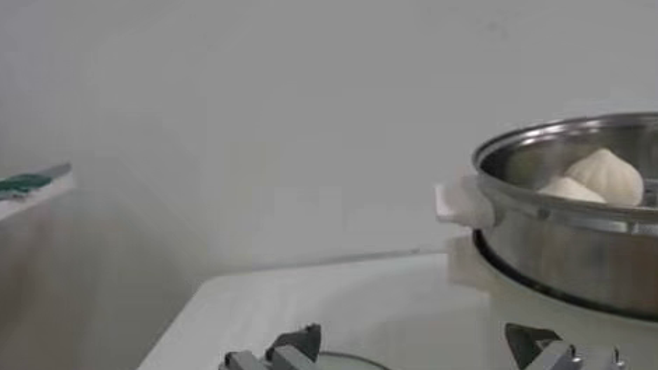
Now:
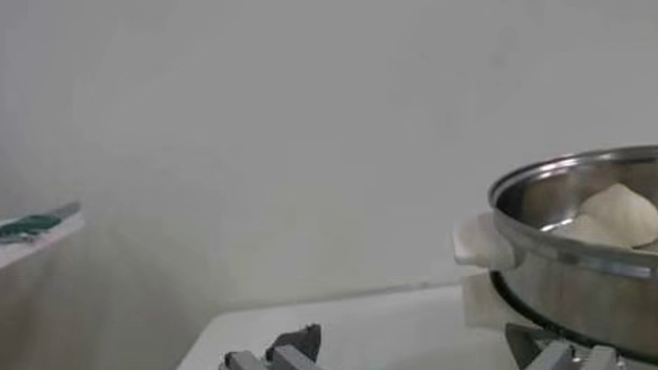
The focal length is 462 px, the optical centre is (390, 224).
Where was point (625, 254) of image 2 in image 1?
[603, 209]
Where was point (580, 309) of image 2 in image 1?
[558, 264]
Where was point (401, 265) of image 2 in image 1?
[391, 231]
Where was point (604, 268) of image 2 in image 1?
[582, 224]
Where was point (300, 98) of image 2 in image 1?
[292, 61]
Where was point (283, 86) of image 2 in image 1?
[275, 48]
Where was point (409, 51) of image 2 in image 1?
[402, 14]
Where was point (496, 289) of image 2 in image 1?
[480, 248]
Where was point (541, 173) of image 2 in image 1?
[526, 138]
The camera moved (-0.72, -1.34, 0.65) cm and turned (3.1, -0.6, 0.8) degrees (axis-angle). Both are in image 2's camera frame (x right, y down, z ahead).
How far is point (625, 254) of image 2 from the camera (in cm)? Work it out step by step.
In image 1: (603, 209)
Lens distortion: small
Corrected for the turn = (603, 209) rotated by (-3.1, 0.6, -0.8) degrees = (609, 231)
Disparity in y = 231 - 254 = -23 px
Pixels from centre = 231 - 224 = 7 px
Depth = (focal length * move down - pixels from centre * move ahead) / disparity = (462 * (-1.34) - 7 * 0.65) / (-23) = (-619.08 - 4.55) / (-23) = -623.63 / (-23) = 27.1 cm
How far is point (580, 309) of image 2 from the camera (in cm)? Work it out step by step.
In image 1: (558, 264)
Lens distortion: small
Corrected for the turn = (558, 264) rotated by (-3.1, 0.6, -0.8) degrees = (565, 287)
Disparity in y = 287 - 309 = -22 px
Pixels from centre = 287 - 224 = 63 px
Depth = (focal length * move down - pixels from centre * move ahead) / disparity = (462 * (-1.34) - 63 * 0.65) / (-22) = (-619.08 - 40.95) / (-22) = -660.03 / (-22) = 30.0 cm
